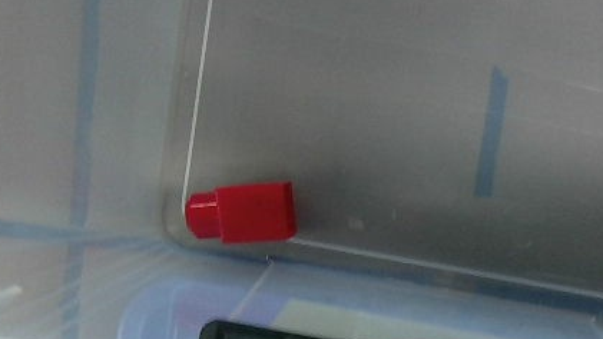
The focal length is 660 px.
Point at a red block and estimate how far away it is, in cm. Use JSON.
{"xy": [235, 215], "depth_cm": 35.6}
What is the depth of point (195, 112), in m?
0.383
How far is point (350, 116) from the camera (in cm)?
37.9
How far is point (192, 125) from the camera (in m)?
0.384
